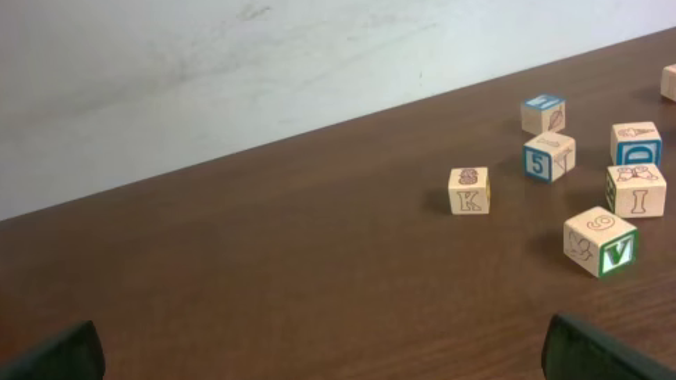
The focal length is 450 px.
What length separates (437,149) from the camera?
0.50 metres

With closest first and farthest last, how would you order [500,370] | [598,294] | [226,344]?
[500,370] < [598,294] < [226,344]

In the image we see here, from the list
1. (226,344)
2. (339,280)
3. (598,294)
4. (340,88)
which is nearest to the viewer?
(598,294)

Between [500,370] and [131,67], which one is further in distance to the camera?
[131,67]

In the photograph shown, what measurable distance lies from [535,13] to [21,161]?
28.28 inches

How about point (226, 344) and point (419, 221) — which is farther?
point (419, 221)

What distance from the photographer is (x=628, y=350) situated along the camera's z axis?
76mm

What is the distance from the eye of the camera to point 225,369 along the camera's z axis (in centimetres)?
31.7

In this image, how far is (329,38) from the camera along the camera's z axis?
566 mm

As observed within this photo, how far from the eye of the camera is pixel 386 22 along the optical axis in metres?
0.56

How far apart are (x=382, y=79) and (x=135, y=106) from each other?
33.0 cm

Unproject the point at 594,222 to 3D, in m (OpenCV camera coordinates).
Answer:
(0.171, 0.022, 0.304)

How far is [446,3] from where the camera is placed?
0.56 meters

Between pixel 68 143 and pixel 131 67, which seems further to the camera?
pixel 68 143

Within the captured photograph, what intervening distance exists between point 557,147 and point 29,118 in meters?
0.63

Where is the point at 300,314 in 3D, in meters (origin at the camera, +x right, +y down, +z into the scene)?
(-0.029, 0.094, 0.344)

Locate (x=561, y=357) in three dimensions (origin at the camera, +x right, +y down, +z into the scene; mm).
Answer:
(44, 33, 91)

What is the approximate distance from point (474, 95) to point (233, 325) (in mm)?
419

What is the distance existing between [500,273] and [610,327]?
0.08 m

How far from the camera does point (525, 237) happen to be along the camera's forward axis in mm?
350

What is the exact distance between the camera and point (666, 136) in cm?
41.2

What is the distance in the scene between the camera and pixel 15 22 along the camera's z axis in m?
0.52

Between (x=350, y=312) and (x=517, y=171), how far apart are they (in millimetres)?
214
